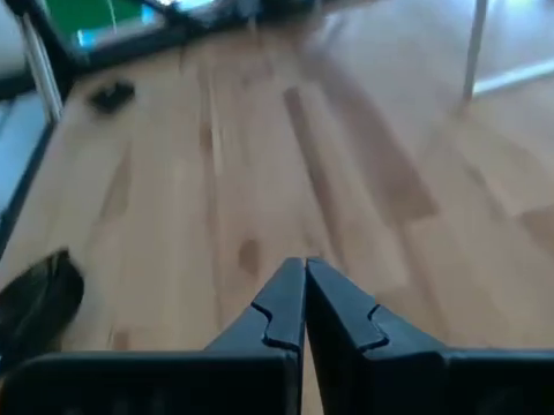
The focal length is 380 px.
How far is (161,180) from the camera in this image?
391 millimetres

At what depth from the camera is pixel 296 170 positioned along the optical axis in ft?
1.163

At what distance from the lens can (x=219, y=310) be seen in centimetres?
27.4

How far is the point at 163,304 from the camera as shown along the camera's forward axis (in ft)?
0.945

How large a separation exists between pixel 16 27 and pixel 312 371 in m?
0.625

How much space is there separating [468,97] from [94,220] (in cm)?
38.9

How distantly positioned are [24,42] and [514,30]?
645 millimetres

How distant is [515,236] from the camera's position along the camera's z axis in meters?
0.259

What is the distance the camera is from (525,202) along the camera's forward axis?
10.82 inches

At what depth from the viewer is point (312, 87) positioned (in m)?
0.441

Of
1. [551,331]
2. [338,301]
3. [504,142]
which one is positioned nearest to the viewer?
[338,301]

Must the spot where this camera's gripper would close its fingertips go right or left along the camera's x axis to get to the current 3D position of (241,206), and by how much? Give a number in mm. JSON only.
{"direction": "left", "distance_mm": 41}

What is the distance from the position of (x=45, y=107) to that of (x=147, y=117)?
17.8 cm

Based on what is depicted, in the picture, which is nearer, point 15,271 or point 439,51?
point 15,271

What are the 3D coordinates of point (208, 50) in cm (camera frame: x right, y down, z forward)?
(-10.6, -24.3, 57.5)

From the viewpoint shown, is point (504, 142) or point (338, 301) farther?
point (504, 142)

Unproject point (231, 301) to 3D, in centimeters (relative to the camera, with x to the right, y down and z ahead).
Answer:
(-3.4, 6.9, 27.6)

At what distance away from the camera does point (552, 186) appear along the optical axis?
27.9cm

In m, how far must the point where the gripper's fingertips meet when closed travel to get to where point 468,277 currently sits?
0.183

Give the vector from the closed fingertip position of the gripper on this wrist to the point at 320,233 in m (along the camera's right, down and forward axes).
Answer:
(0.025, 0.002, 0.190)

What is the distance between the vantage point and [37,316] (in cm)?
27.5

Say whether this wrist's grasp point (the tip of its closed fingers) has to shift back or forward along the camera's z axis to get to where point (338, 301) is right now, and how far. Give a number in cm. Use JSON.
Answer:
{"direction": "back", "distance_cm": 3.3}

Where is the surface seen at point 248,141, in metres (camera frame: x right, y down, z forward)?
(-0.030, -0.071, 0.400)

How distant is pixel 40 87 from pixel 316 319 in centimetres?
60.8

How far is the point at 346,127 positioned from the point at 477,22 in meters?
0.140

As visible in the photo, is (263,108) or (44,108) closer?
(263,108)

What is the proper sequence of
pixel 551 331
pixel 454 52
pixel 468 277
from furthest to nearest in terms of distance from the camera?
pixel 454 52, pixel 468 277, pixel 551 331
